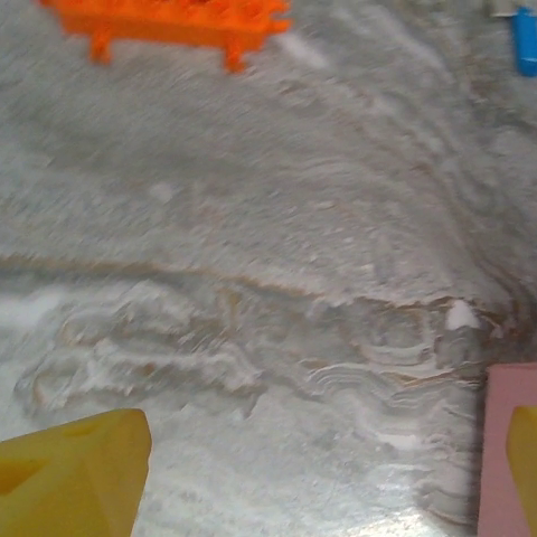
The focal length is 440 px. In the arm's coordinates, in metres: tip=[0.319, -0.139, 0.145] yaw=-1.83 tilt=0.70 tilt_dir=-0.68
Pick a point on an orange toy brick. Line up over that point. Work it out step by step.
Orange toy brick: pixel (237, 27)
Going straight down, the gripper lands at: (239, 386)
Offset right in the picture ≈ -0.011 m
Offset up in the picture ≈ 0.176 m
Picture right, in the arm's axes = (cos(yaw), sin(yaw)) = (cos(-1.83), sin(-1.83)) = (-0.256, -0.967)
Picture up, in the arm's axes = (-sin(yaw), cos(yaw)) = (0.967, -0.256)
Move = offset right × picture right + offset up × picture up = -0.011 × (-0.256, -0.967) + 0.176 × (0.967, -0.256) = (0.173, -0.034) m
Target = tip + move = (0.319, -0.139) + (0.173, -0.034) = (0.492, -0.173) m
Length of the move = √(0.173² + (-0.034)²) = 0.176 m
Lined up before the move (within 0.02 m)? 0.176 ≥ 0.02, so no
